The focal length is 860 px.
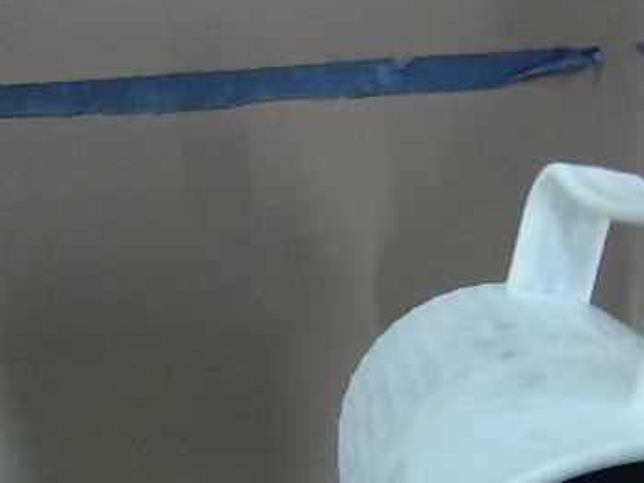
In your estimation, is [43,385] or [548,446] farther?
[43,385]

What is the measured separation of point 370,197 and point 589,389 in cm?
9.3

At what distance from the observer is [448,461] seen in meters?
0.151

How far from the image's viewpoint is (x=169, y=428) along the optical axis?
23.8 centimetres

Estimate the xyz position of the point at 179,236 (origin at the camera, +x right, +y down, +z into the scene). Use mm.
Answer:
(-39, -1, 233)

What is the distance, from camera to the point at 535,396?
161 millimetres

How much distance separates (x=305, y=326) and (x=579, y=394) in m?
0.095

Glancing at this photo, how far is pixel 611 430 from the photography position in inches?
5.73

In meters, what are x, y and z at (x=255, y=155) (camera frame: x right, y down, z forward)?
(-0.018, -0.023, 0.233)

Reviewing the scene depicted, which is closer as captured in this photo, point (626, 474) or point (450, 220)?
point (626, 474)

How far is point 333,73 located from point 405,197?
0.039 m

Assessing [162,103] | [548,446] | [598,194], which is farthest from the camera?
[162,103]

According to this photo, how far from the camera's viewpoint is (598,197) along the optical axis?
19.1 cm

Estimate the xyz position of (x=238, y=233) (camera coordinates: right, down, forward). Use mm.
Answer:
(-23, -2, 235)

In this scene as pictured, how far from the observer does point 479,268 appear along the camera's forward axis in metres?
0.242

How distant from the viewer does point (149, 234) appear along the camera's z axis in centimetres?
23.2

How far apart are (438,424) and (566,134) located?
11.0cm

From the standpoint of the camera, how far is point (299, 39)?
0.232 meters

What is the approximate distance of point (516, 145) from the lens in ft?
0.788

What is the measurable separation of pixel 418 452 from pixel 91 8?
14.3 cm

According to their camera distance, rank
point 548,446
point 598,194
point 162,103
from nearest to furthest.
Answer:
point 548,446, point 598,194, point 162,103

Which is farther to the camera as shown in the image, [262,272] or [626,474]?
[262,272]

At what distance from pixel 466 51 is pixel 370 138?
3.4cm
